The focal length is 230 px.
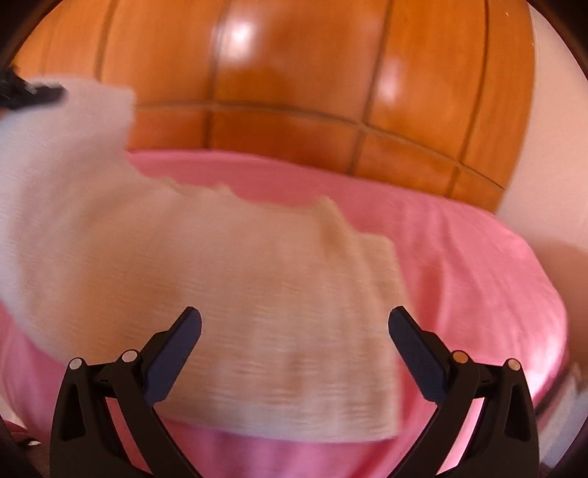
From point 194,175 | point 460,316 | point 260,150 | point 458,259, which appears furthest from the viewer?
point 260,150

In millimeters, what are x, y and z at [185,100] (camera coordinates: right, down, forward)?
(-271, -365, 433)

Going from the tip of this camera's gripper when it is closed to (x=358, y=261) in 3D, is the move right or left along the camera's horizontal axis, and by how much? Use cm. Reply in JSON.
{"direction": "right", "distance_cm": 6.0}

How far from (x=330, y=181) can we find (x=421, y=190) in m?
0.37

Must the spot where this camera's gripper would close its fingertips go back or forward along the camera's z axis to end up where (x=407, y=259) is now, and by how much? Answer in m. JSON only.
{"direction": "forward", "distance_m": 0.155}

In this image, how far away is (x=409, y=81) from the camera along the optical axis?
1.390 ft

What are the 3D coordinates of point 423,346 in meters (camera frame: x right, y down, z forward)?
(0.051, 0.040, 0.074)

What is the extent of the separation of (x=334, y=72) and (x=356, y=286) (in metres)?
0.51

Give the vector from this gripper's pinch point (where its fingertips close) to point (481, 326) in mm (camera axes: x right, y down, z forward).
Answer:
(223, 59, 62)

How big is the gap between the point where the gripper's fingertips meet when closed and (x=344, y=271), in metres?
0.08

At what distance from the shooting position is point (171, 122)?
0.46 metres

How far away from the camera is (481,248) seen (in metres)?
0.38

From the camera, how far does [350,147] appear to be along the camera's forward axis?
55.2 centimetres

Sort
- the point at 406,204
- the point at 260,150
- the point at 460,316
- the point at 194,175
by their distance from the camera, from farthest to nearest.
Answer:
the point at 260,150, the point at 406,204, the point at 194,175, the point at 460,316

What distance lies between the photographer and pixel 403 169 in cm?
59.4

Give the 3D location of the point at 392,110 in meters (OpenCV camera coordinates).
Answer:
(0.259, -0.360, 0.482)

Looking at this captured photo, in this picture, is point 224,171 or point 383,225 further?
point 224,171

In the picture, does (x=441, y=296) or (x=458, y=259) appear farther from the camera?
(x=458, y=259)

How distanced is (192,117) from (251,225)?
445mm

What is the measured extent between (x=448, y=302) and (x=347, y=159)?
1.528 feet

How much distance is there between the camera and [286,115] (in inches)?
19.37

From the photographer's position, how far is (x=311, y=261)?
0.20 m

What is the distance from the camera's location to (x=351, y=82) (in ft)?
1.43

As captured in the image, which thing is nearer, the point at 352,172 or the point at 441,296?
the point at 441,296

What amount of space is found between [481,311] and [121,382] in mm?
347

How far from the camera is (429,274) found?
264mm

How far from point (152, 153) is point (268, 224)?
472mm
